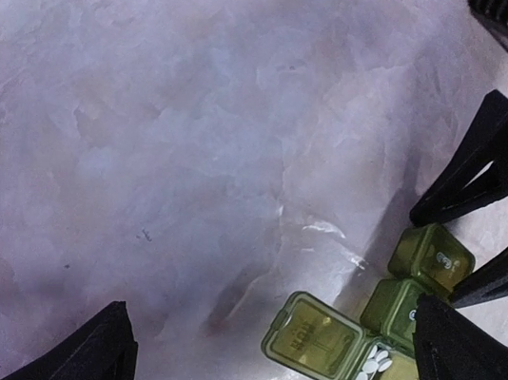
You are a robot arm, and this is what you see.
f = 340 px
Compute the distance along the gripper's forward axis from the finger tips to the pill box at (430,256). Answer in a sentence.
Answer:
Looking down the gripper's axis, the fingertips are behind the pill box at (430,256) by 3.9 cm.
Please report the left/right offset of the pill box at (430,256) from the gripper. Answer in a sentence.
Answer:
The sideways correction needed to align the end effector with the pill box at (430,256) is 7.2 cm right.
